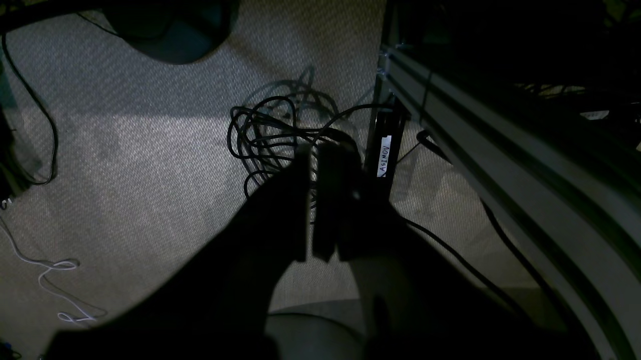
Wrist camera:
[request] Which sits further from the lens, the spot at (109, 216) or the spot at (97, 124)?
1) the spot at (109, 216)
2) the spot at (97, 124)
[reply] 1)
[request] Is the carpet at pixel (125, 165) less than 150 millimetres away from where the picture was taken?
1) Yes
2) No
[reply] 2)
[request] distance the spot at (109, 216) and the carpet at pixel (125, 165)
1) 78 millimetres
2) 159 millimetres
3) 228 millimetres
4) 111 millimetres
[reply] 1)
[request] What is the distance between the camera and the spot at (71, 125)?
1) 154 millimetres
2) 247 millimetres
3) 393 millimetres
4) 97 millimetres
[reply] 2)
